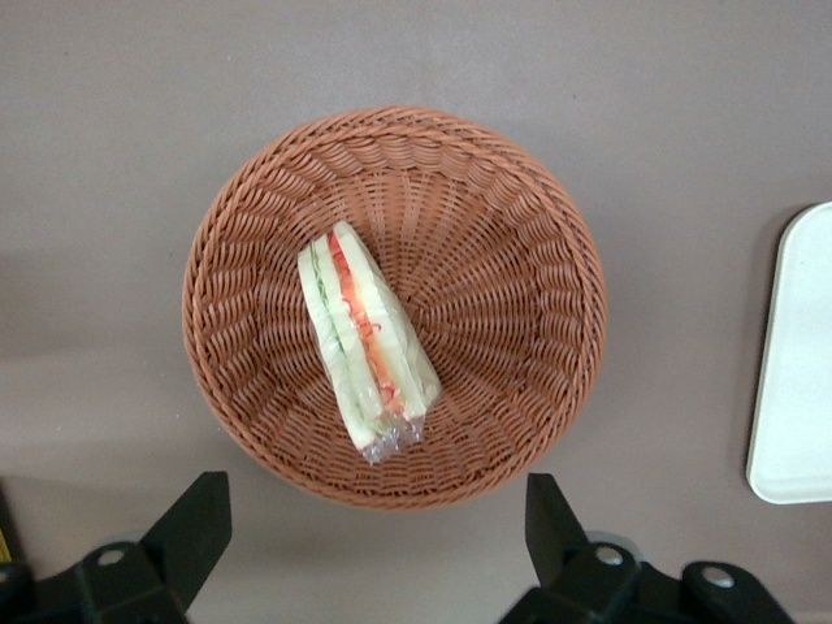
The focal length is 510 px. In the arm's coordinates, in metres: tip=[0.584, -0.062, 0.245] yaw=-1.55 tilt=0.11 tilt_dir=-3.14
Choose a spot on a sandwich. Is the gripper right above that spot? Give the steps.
Sandwich: at (365, 332)
Spot straight below the gripper: (398, 339)
Offset right in the picture ≈ -0.020 m
Offset up in the picture ≈ 0.003 m
Picture right, in the arm's axes = (cos(yaw), sin(yaw)) = (cos(-1.55), sin(-1.55)) = (0.021, -1.000)
Picture up, in the arm's axes = (-sin(yaw), cos(yaw)) = (1.000, 0.021)
Move = offset right × picture right + offset up × picture up = -0.020 × (0.021, -1.000) + 0.003 × (1.000, 0.021) = (0.003, 0.020) m
New position = tip + move = (0.584, -0.062) + (0.003, 0.020) = (0.587, -0.042) m
Length of the move = √(0.003² + 0.020²) = 0.02022 m
Lined up (within 0.02 m)? 0.02022 ≥ 0.02, so no
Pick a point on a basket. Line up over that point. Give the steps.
Basket: at (520, 299)
Spot straight below the gripper: (398, 339)
Offset right in the picture ≈ 0.090 m
Offset up in the picture ≈ 0.004 m
Picture right, in the arm's axes = (cos(yaw), sin(yaw)) = (cos(-1.55), sin(-1.55)) = (0.021, -1.000)
Picture up, in the arm's axes = (-sin(yaw), cos(yaw)) = (1.000, 0.021)
Move = offset right × picture right + offset up × picture up = 0.090 × (0.021, -1.000) + 0.004 × (1.000, 0.021) = (0.006, -0.090) m
New position = tip + move = (0.584, -0.062) + (0.006, -0.090) = (0.590, -0.152) m
Length of the move = √(0.006² + (-0.090)²) = 0.090 m
Already lined up (within 0.02 m)? 0.090 ≥ 0.02, so no
